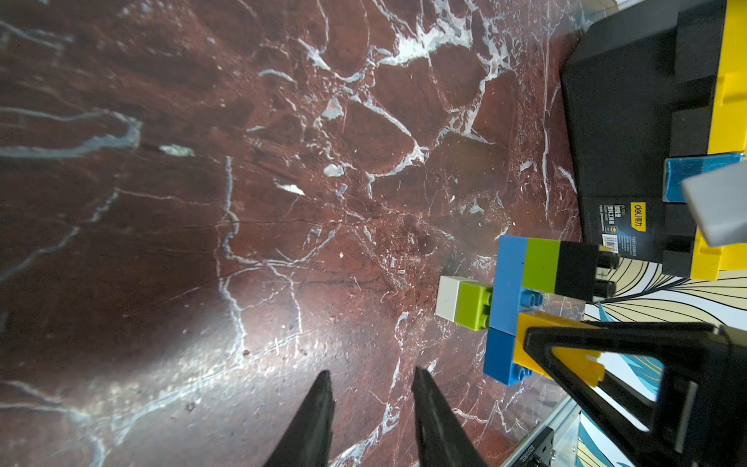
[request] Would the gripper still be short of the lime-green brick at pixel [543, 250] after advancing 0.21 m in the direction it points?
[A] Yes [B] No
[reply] B
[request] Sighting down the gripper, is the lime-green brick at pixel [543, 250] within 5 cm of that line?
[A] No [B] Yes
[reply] A
